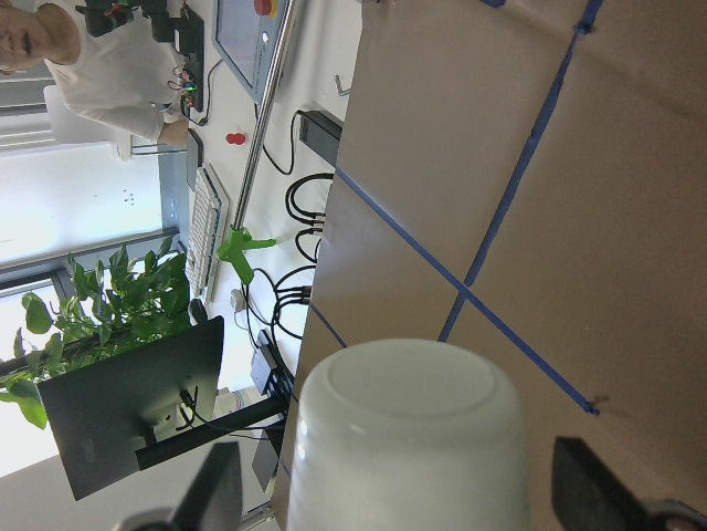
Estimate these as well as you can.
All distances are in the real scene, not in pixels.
distance from the spot at (500, 474) to the spot at (654, 103) ... 0.300 m
closest between the spot at (661, 479) and the spot at (112, 37) ... The spot at (661, 479)
farther target (the spot at (212, 90), the spot at (654, 103)) ... The spot at (212, 90)
the spot at (500, 474) camera depth ... 0.129 m
straight-line distance the spot at (112, 37) to the spot at (661, 479) ... 1.441 m
more distant of the spot at (111, 43) / the spot at (664, 113) ... The spot at (111, 43)
